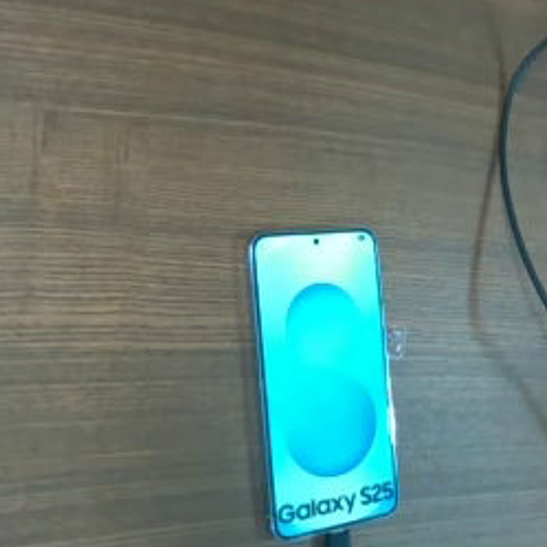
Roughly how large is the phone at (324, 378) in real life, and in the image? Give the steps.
Physical size ≈ 14.5 cm
Edges: (312, 231), (337, 527)
Size in pixels = √((337 − 312)² + (527 − 231)²) = 297 px
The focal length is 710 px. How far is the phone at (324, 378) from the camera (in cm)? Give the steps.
Distance from the camera = focal length × physical size ÷ size in pixels = 710 × 14.5 ÷ 297 = 34.7 cm
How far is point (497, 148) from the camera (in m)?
0.42
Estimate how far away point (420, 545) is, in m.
0.38
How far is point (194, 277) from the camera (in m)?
0.34
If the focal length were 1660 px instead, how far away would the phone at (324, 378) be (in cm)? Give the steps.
Distance from the camera = focal length × physical size ÷ size in pixels = 1660 × 14.5 ÷ 297 = 81.0 cm
